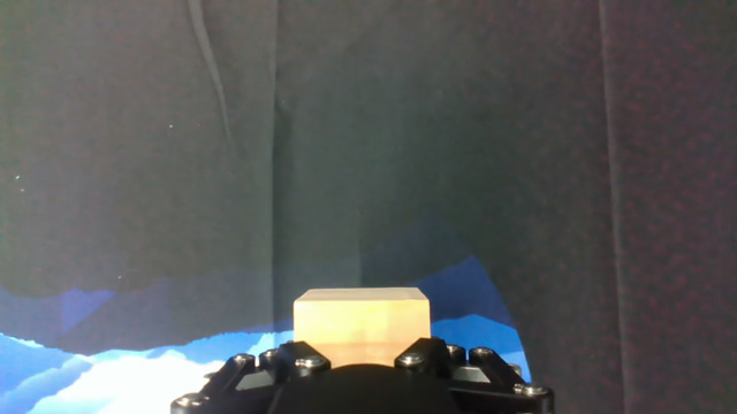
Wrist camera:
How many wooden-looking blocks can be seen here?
One

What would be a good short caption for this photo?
Gripper at a pale wooden block

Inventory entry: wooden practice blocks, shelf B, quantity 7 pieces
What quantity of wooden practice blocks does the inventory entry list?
7 pieces

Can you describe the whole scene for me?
A black gripper reaches in from the bottom edge, with a pale, wood-coloured block at its fingers. Behind it is a dark, creased surface, with a blue and white pattern like mountains or clouds along the lower part.

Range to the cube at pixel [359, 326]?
~6.3 inches

